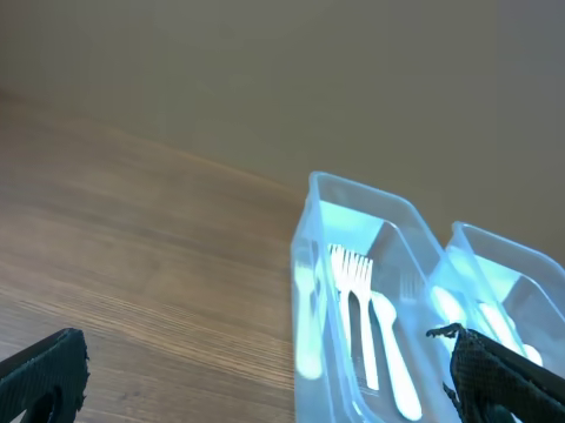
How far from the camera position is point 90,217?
0.392 meters

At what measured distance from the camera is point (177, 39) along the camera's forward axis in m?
0.550

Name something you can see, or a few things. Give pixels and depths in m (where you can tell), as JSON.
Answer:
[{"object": "forks", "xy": [365, 317], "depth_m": 0.396}, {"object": "fork container", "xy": [308, 264]}]

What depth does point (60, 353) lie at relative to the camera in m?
0.083

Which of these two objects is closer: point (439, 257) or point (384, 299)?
point (439, 257)

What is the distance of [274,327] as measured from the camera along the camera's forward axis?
347 millimetres

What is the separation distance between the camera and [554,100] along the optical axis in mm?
559

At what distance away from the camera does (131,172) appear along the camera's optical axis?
1.654 ft

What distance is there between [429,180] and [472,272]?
273 mm

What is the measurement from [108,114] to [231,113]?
199 mm

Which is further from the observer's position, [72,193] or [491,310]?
[72,193]

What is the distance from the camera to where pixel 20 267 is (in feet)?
1.012

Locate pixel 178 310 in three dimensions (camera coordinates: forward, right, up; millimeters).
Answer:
(325, -90, -85)

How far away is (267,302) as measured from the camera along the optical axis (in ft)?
1.221

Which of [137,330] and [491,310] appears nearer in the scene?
[137,330]

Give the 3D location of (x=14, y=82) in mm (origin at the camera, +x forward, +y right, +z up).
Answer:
(589, -425, 204)

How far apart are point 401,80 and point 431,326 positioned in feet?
1.139

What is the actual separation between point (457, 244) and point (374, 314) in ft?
0.406
